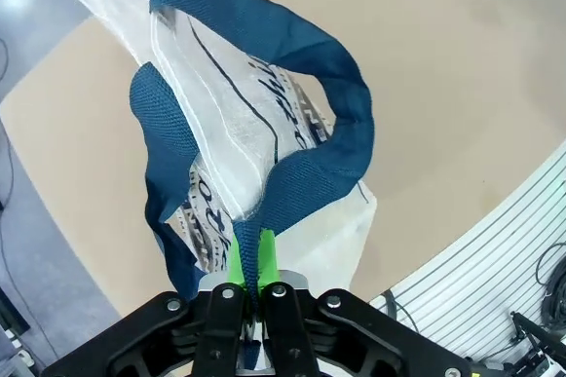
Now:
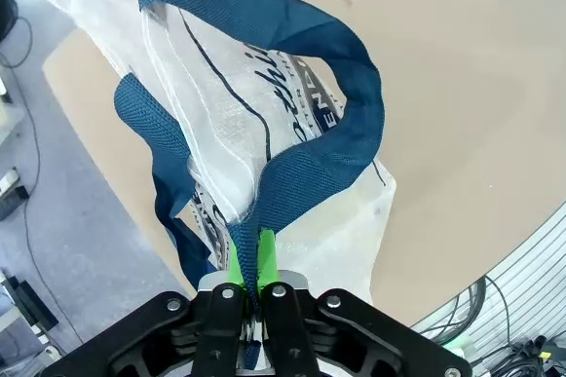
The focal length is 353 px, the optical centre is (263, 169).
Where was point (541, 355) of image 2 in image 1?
[471, 375]
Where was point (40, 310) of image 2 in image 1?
[13, 315]
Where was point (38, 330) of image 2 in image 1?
[11, 335]
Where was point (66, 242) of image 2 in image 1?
[37, 252]
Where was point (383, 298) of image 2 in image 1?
hidden
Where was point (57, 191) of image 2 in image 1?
[29, 204]
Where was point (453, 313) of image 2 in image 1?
hidden
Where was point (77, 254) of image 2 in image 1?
[46, 264]
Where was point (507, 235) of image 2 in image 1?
[391, 266]
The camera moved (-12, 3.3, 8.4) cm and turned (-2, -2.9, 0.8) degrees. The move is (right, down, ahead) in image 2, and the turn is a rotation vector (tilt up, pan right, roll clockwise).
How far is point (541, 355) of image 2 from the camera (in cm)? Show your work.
In image 1: (471, 375)
Lens distortion: too large to triangulate
Depth ≈ 57.4 cm
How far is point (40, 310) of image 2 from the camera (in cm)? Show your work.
In image 1: (13, 315)
Lens distortion: too large to triangulate
Depth ≈ 148.5 cm
